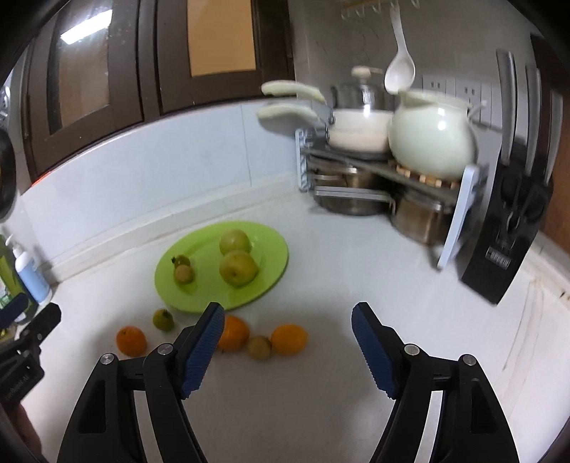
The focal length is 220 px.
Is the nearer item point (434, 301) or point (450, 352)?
point (450, 352)

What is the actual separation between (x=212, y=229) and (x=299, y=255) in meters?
0.179

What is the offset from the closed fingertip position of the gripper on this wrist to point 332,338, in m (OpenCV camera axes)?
(0.048, 0.068, 0.096)

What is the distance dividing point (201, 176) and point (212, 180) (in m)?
0.029

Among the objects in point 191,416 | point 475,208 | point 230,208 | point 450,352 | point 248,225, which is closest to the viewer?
point 191,416

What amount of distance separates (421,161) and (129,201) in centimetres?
54.3

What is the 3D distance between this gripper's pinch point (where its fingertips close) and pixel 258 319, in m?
0.142

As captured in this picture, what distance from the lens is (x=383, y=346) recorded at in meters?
0.073

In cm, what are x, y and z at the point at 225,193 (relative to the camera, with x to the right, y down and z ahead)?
(-14.5, -11.8, 48.1)

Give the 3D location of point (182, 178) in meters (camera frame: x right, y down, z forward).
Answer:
(-0.228, -0.142, 0.419)

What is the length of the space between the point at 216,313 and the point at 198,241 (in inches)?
12.35

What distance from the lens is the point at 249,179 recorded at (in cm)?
50.2

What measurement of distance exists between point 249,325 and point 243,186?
351mm

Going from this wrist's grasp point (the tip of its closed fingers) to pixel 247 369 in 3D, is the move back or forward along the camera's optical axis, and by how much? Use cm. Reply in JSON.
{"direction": "forward", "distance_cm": 7.0}

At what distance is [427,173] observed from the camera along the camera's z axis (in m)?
0.257

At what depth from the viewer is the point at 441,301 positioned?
24.2cm

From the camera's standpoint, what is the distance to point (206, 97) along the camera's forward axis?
40.1 cm

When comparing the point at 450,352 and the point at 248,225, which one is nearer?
the point at 450,352

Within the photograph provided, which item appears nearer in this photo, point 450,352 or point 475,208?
point 450,352

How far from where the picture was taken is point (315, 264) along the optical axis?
0.332 metres

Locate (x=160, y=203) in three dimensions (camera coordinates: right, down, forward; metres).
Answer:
(-0.280, -0.090, 0.418)

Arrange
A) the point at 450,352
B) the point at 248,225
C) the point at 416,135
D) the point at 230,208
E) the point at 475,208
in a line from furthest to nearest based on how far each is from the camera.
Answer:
the point at 230,208
the point at 248,225
the point at 475,208
the point at 416,135
the point at 450,352

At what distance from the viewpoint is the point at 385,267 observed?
0.312 meters

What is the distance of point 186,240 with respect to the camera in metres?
0.380

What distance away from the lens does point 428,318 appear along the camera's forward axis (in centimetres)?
22.5

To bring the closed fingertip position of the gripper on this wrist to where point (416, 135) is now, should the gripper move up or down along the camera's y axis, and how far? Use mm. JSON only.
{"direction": "up", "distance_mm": 186}

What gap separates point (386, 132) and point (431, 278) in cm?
27.1
